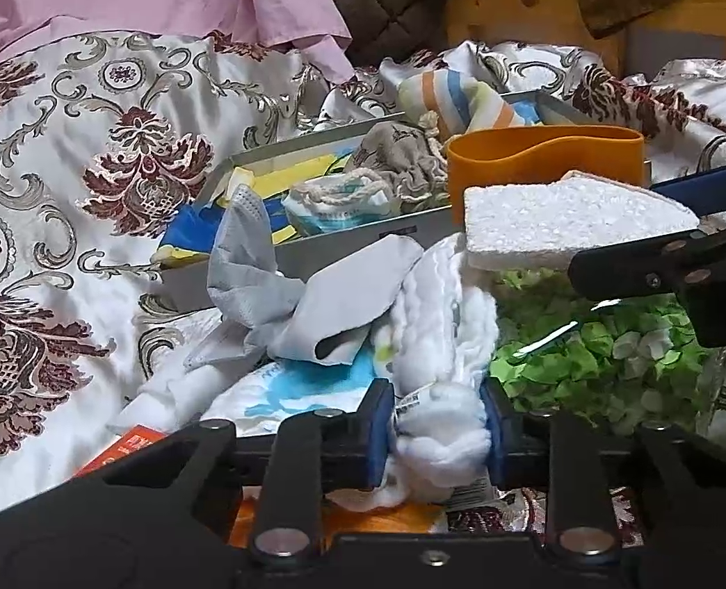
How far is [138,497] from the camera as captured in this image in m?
0.07

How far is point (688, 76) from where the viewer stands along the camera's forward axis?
16.15 inches

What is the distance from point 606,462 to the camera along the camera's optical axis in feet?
0.28

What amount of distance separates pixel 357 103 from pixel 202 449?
25.18 inches

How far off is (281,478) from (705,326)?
0.10 m

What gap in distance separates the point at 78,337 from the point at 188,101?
1.122 ft

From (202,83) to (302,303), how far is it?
0.47m

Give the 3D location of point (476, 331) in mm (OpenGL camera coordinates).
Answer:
(35, -12, -160)

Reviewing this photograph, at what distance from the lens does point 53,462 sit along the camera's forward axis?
215mm

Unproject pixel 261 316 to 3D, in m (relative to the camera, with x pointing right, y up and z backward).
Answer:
(-0.046, -0.010, -0.231)

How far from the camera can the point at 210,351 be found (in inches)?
9.42

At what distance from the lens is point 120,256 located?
0.43m

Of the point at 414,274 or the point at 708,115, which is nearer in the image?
the point at 414,274

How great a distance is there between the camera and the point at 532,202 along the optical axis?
7.49 inches

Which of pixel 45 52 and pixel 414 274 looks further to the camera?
pixel 45 52

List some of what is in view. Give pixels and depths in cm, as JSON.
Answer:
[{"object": "bag", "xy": [604, 351], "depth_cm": 18.4}, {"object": "patterned satin bedspread", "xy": [48, 205], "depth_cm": 43.6}, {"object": "grey face mask", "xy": [263, 261], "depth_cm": 25.9}, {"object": "blue-and-white packet", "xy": [291, 393], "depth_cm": 16.8}, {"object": "white fluffy cloth", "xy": [441, 344], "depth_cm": 15.2}]

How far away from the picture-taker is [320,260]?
1.068 ft

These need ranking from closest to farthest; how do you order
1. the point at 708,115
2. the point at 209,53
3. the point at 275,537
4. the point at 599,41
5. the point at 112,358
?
the point at 275,537 < the point at 112,358 < the point at 708,115 < the point at 599,41 < the point at 209,53
